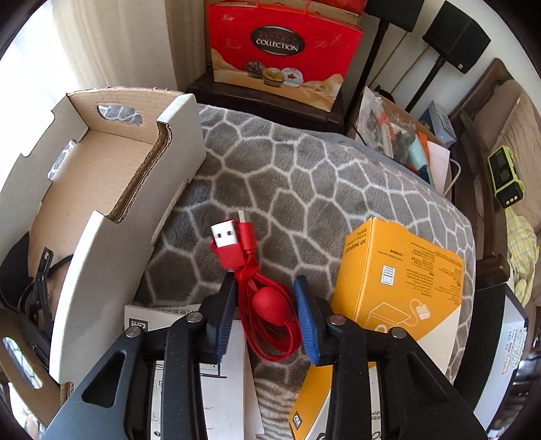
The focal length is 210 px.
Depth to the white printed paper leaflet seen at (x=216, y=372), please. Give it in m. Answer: Approximately 0.10 meters.
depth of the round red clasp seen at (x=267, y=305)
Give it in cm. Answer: Roughly 10 centimeters from the viewpoint.
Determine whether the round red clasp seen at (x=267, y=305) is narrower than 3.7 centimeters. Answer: Yes.
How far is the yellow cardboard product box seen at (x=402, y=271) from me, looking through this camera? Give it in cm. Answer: The camera is 10 centimeters from the yellow cardboard product box seen at (x=402, y=271).
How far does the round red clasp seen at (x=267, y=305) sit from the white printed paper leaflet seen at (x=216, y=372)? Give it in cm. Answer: Roughly 5 centimeters in a straight line.
